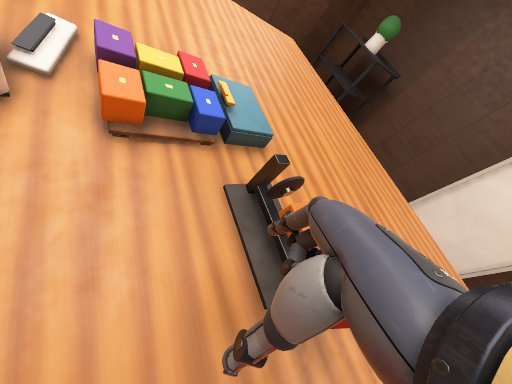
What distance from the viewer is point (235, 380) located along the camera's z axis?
246 mm

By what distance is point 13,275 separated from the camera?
0.20m

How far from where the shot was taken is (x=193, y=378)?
227 mm

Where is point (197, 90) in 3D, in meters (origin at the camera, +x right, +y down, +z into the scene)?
(-0.114, -0.197, 0.394)

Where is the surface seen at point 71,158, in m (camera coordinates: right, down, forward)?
(-0.250, -0.045, 0.275)

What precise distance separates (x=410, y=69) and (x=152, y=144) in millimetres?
2881

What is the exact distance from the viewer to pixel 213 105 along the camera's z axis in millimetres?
396

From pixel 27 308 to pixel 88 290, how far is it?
0.145 feet

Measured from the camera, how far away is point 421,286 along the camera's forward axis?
6.5 centimetres

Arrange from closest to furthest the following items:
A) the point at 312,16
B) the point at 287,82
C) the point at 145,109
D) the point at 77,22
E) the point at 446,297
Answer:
the point at 446,297 → the point at 145,109 → the point at 77,22 → the point at 287,82 → the point at 312,16

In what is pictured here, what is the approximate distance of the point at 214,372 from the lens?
0.24m

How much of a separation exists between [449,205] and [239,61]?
2261mm

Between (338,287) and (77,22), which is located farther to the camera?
(77,22)

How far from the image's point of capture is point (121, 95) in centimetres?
29.1

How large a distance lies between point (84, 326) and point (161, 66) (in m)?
0.40

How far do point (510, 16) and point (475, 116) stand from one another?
77.8 centimetres

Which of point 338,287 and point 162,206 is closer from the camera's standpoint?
point 338,287

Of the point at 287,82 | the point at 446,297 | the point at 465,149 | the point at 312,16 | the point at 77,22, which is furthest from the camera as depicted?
the point at 312,16

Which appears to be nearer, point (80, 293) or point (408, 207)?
point (80, 293)

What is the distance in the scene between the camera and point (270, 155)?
1.730 ft

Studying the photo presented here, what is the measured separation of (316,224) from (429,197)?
2506mm

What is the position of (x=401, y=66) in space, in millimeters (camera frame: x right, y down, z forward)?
(1612, -1391, 2248)

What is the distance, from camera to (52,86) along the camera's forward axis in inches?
12.30
